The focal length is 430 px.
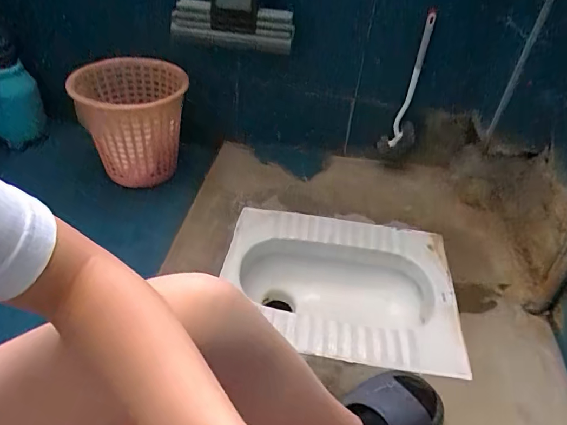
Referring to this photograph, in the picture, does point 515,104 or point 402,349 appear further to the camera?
point 515,104

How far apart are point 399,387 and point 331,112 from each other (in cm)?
55.6

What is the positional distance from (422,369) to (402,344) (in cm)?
5.3

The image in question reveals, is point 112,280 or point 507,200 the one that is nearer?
point 112,280

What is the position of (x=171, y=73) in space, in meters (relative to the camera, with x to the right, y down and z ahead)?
(-0.281, -0.349, 1.083)

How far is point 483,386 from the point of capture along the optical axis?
74.0cm

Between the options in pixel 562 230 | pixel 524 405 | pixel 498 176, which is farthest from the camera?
pixel 498 176

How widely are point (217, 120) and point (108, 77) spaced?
1.021ft

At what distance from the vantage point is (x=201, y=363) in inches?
11.05

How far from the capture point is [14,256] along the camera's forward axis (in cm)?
25.9

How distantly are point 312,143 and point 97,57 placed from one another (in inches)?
22.46

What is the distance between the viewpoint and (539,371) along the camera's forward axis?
0.746 metres

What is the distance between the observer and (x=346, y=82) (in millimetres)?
774

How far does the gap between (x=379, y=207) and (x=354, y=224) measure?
0.076 meters

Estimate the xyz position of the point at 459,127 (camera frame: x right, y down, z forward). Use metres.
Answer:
(0.468, -0.227, 1.150)

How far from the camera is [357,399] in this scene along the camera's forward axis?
652 millimetres

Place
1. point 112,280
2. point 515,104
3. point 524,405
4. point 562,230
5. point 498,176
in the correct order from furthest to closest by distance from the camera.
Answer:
point 498,176
point 515,104
point 562,230
point 524,405
point 112,280

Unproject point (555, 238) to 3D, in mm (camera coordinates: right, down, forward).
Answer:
(575, 56, 914)

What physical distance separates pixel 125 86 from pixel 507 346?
105.8 cm

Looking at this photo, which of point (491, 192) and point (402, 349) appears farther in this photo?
point (491, 192)

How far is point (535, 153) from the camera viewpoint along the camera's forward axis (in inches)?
40.54

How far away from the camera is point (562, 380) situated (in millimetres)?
726

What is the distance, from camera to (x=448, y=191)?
3.975ft
